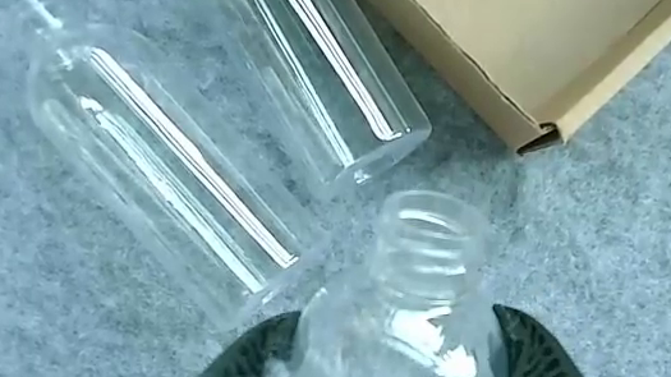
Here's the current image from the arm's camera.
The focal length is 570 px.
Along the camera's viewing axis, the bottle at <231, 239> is 191 mm out.
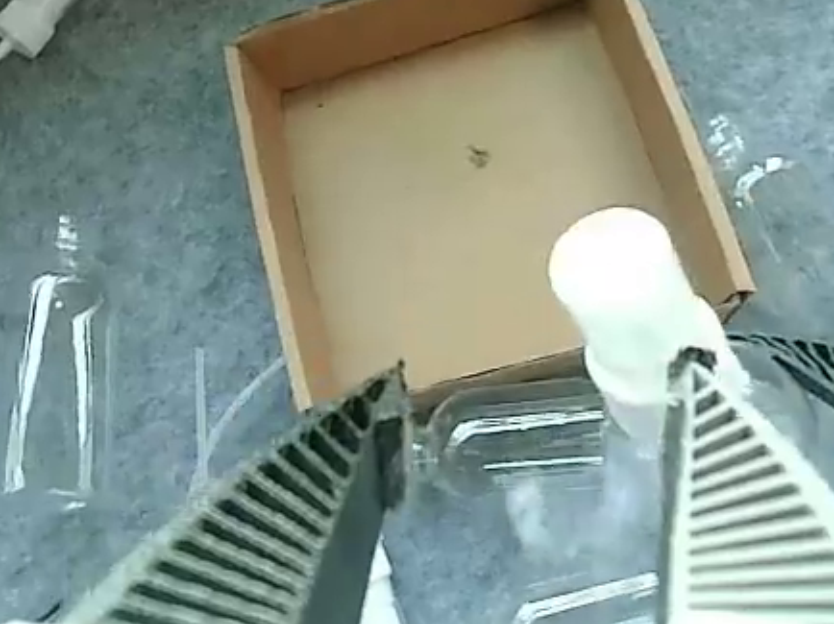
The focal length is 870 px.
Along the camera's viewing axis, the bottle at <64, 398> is 341 mm out.
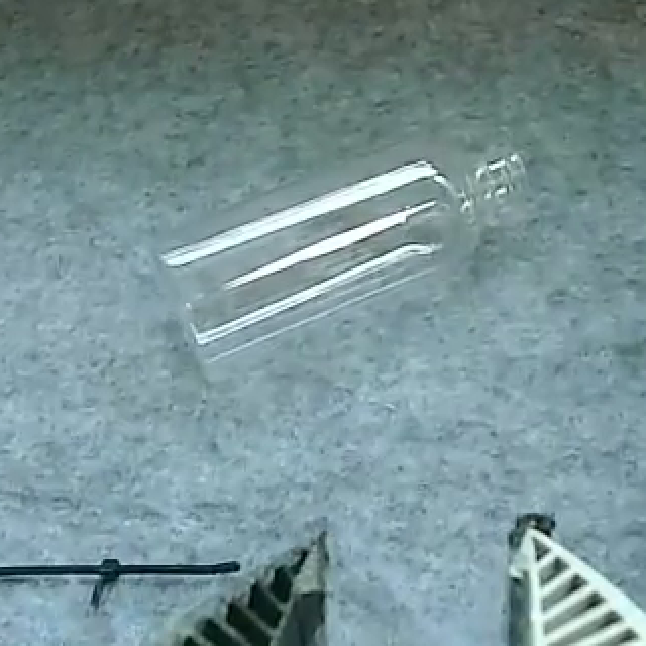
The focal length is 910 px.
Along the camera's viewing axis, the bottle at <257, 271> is 290 mm out.
